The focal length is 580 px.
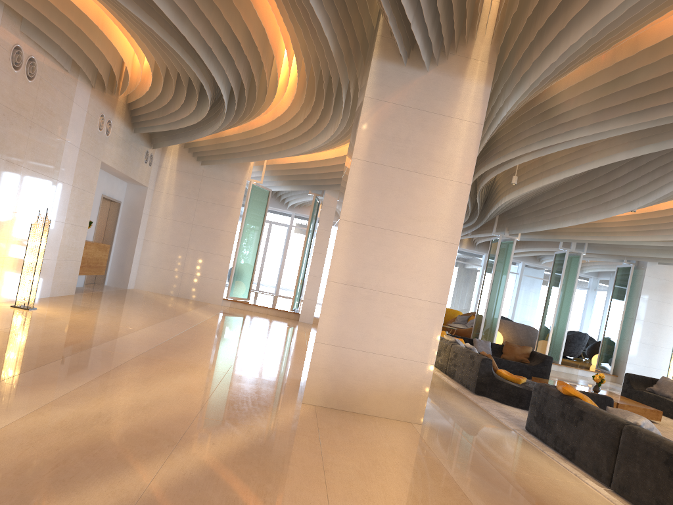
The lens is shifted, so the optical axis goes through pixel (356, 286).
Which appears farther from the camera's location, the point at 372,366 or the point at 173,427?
the point at 372,366

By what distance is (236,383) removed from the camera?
6.14 metres

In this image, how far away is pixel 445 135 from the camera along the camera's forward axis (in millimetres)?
5907

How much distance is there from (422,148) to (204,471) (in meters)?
3.81

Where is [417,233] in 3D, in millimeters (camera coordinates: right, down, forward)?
(618, -531, 5905)

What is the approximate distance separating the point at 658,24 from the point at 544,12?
1.23 m

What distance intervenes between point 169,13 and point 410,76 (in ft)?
8.14

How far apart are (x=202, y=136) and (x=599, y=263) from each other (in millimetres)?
15028

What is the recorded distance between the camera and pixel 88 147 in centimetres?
1036

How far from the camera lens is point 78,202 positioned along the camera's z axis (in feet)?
34.2

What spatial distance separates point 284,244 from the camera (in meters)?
22.9

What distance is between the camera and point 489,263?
16.9 metres

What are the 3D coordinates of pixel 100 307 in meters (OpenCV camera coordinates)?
(-4.41, 0.37, 10.03)

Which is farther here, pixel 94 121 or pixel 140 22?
pixel 94 121

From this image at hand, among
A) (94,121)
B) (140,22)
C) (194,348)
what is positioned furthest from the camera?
(94,121)

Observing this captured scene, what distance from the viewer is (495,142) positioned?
29.4 feet

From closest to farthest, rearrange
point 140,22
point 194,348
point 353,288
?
1. point 353,288
2. point 140,22
3. point 194,348

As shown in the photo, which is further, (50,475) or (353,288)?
(353,288)

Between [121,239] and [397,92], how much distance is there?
10769 mm

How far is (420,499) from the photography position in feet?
12.3

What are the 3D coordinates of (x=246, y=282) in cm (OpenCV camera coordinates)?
(-305, -10, 1615)

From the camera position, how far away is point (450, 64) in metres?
5.90

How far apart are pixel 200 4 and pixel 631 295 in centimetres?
1478
